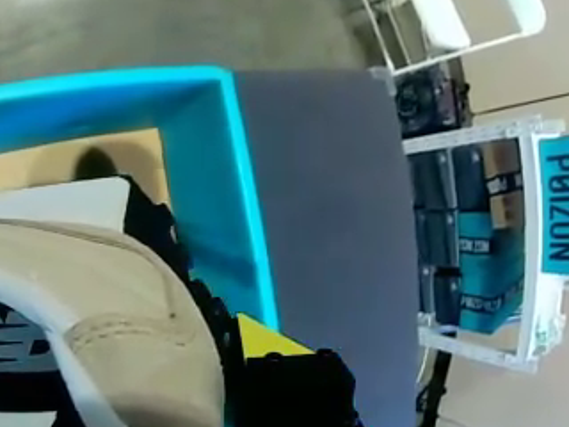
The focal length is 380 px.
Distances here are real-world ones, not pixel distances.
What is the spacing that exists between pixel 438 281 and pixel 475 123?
101.6 cm

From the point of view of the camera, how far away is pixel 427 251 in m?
1.384

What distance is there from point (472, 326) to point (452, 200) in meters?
0.481

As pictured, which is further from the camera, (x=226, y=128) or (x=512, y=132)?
(x=512, y=132)

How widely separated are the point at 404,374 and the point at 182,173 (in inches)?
17.35

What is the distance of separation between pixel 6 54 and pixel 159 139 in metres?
0.944

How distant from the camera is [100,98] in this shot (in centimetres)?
17.6

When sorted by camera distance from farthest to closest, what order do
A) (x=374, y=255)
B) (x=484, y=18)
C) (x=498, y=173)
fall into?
(x=484, y=18), (x=498, y=173), (x=374, y=255)

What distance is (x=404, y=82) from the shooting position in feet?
4.660

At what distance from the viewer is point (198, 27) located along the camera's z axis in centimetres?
113.8

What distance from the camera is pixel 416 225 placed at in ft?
4.607

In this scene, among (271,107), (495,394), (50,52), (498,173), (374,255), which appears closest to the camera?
(271,107)

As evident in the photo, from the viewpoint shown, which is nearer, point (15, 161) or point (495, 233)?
point (15, 161)

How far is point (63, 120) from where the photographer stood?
195mm

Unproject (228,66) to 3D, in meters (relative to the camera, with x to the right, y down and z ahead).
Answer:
(-0.180, -0.501, 1.201)

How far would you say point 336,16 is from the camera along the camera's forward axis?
148.9cm

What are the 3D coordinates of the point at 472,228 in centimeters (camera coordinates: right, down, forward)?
(66.9, 6.5, 121.0)

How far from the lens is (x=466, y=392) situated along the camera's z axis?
163.8 centimetres

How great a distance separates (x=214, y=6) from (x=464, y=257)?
1.270m

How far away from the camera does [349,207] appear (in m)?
0.431

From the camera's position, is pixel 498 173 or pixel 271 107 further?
pixel 498 173

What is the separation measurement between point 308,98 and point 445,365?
1892mm

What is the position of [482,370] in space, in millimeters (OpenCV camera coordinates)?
(1029, 792, 1581)
